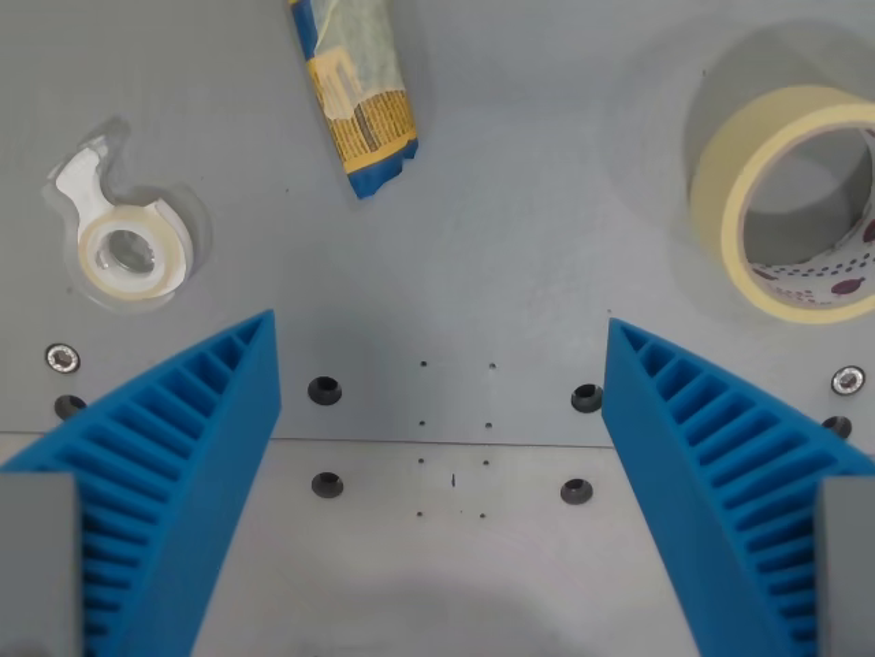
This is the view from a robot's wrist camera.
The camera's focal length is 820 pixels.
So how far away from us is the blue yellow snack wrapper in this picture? About 34.0cm.
